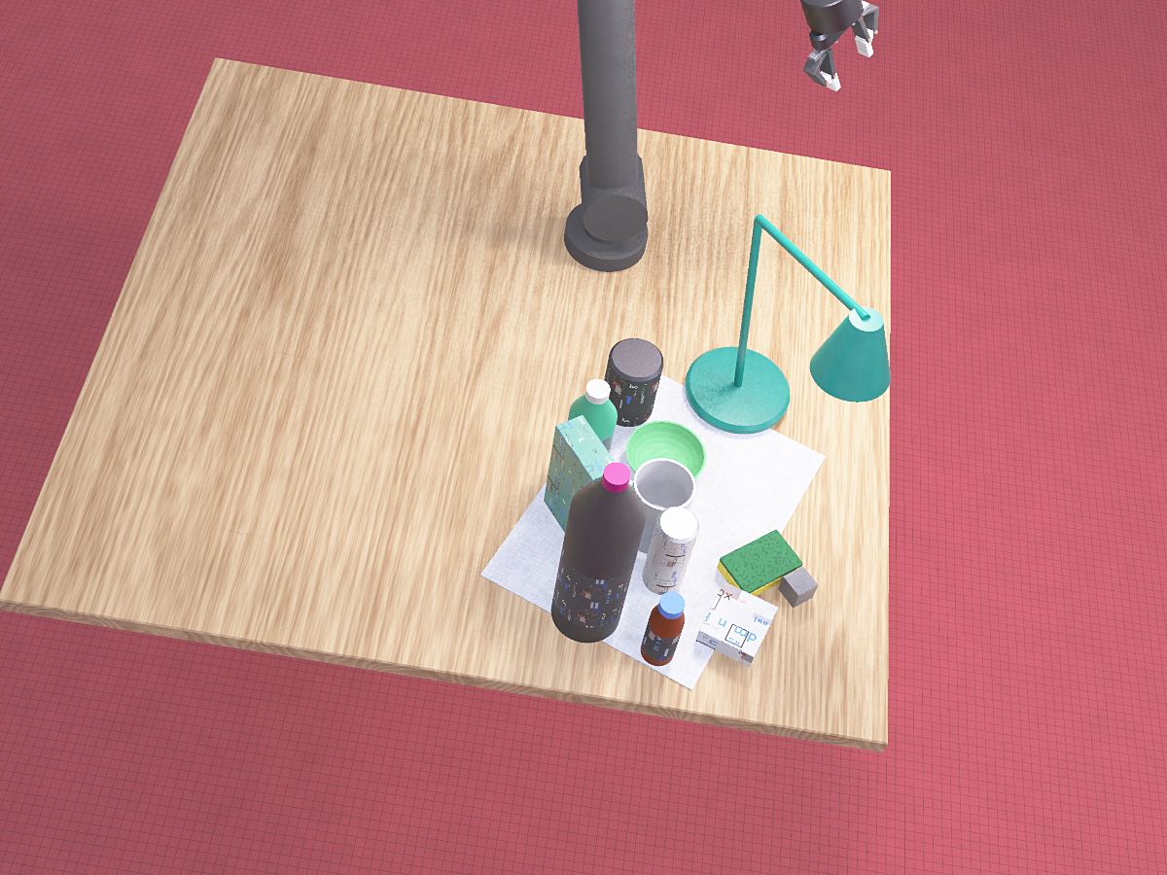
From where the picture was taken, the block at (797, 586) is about 1.95m away.
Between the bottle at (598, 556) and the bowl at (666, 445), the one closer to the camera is the bottle.
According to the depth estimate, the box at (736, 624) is 1.91m from the camera.
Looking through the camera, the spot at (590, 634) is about 1.89m away.
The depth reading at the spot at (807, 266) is 1.86m.
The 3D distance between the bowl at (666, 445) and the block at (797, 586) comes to 0.28m.
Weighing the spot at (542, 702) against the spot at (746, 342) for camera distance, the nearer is the spot at (746, 342).
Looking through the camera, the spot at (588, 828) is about 2.42m away.
